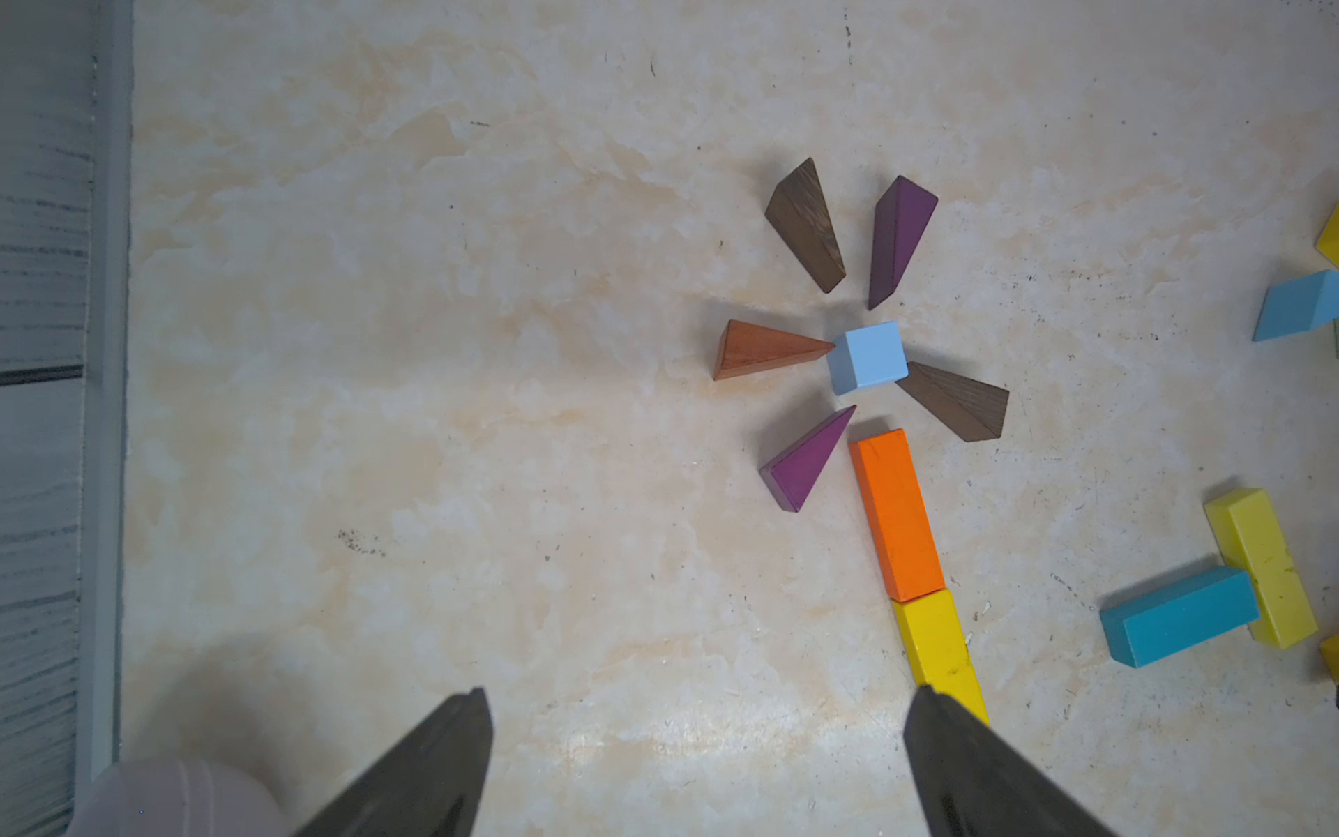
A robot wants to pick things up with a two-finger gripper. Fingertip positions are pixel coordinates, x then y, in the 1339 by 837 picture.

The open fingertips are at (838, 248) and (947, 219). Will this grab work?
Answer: Yes

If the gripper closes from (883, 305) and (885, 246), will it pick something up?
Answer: No

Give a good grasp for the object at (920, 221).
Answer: [[858, 248], [922, 258]]

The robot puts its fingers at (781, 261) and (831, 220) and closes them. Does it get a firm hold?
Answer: Yes

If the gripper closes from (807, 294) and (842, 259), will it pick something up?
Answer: Yes

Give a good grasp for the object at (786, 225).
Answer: [[778, 278], [817, 164]]

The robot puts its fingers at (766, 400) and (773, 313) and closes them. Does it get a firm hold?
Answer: Yes

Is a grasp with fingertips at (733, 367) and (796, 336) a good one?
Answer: No

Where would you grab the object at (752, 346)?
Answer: [[757, 315], [771, 389]]

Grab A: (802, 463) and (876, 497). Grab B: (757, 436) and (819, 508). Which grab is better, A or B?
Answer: B

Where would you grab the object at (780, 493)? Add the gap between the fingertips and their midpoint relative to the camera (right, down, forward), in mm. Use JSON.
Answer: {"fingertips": [[769, 430], [829, 472]], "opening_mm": 41, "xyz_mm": [65, 4, 266]}

